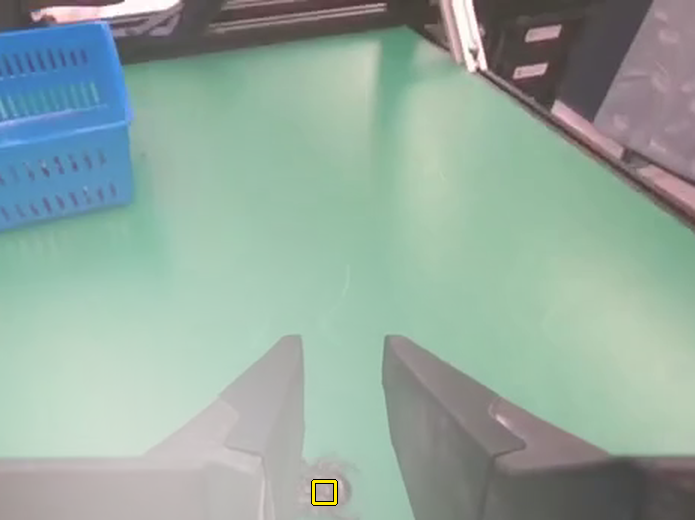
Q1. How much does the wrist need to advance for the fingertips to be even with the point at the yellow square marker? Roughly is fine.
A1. Around 4 centimetres to go.

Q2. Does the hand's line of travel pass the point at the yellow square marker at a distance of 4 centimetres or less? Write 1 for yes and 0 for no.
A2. 0

